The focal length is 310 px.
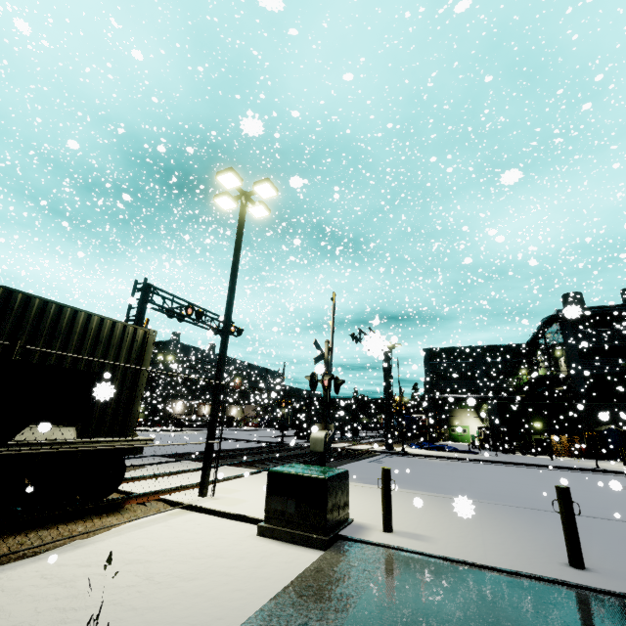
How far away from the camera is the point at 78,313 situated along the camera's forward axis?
22.0 feet

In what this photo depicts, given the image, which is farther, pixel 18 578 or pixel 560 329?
pixel 560 329

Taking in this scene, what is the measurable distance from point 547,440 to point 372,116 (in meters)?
33.0

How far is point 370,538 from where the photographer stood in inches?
232

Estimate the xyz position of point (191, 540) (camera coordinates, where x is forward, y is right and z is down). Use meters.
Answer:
(5.78, -2.25, 4.20)

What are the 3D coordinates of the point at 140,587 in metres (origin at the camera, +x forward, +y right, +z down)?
(4.14, -2.29, 3.63)

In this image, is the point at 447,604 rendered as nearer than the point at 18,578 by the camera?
Yes

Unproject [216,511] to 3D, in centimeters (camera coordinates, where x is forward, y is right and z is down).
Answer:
(726, -224, 460)

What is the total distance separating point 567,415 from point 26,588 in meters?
40.9

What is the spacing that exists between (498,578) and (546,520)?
4300mm

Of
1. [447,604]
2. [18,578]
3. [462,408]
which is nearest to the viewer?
[447,604]

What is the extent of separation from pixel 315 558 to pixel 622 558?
545 cm

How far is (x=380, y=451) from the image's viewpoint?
25.3 metres

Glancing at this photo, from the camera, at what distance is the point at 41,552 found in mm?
5000

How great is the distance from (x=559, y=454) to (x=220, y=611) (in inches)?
1437

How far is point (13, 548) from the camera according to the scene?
16.3 feet

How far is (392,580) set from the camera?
14.7ft

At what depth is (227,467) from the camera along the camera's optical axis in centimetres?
1324

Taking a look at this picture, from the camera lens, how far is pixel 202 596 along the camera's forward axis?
4.00 meters

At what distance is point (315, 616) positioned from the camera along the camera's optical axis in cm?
358

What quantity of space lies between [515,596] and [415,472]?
13124 millimetres

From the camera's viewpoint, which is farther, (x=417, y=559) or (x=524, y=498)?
(x=524, y=498)

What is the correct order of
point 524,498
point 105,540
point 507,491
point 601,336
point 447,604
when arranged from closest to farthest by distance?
point 447,604, point 105,540, point 524,498, point 507,491, point 601,336
